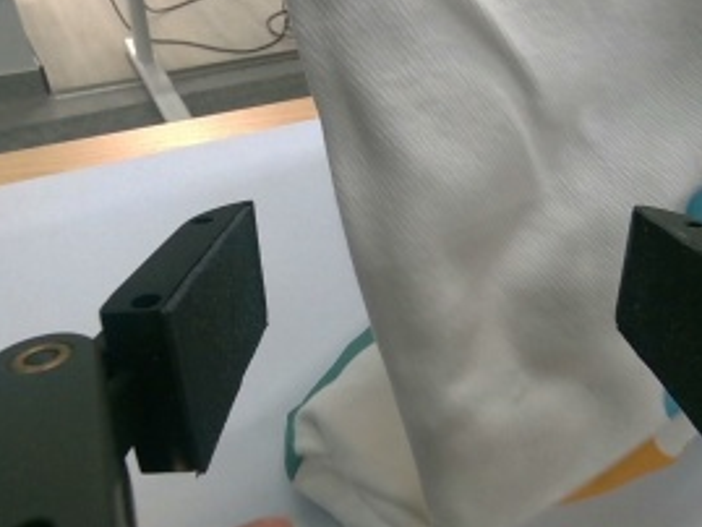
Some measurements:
what's the real distance the point at (353, 416) to the point at (61, 290)
Answer in centimeters. Number only.
Answer:
19.7
Nearer to camera: the point at (61, 290), or the point at (353, 416)?
Answer:
point at (353, 416)
Need depth of the point at (335, 450) from the camera. Answer in centimeters. Number only.
Answer:
21.3
I want to know how far the point at (108, 283) is from the camera. Answer in centimeters. Number only.
Answer:
33.1
ok so the point at (11, 142) and the point at (285, 421), which one is further away from the camera in this shot
Answer:
point at (11, 142)
